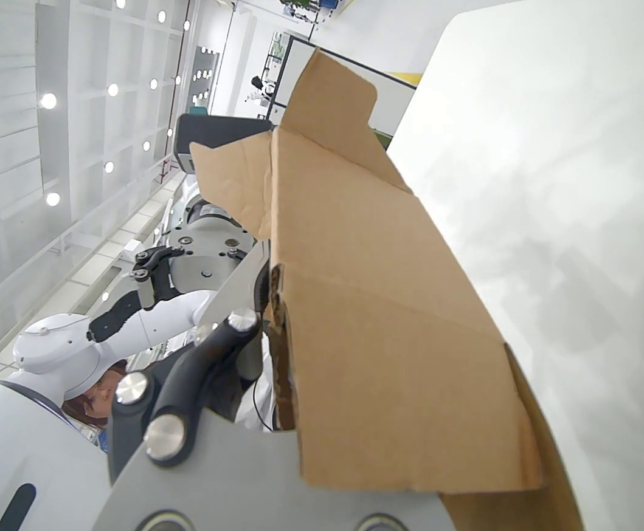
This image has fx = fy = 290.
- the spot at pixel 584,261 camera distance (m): 0.213
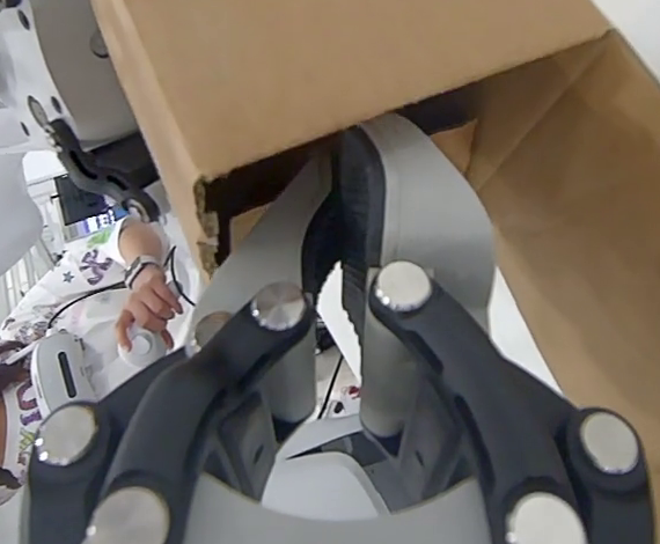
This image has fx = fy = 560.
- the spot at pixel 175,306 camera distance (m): 0.861
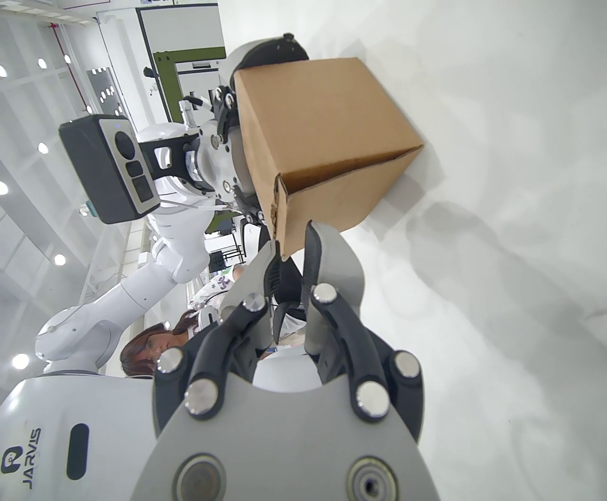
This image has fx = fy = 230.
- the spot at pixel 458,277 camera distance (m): 0.121
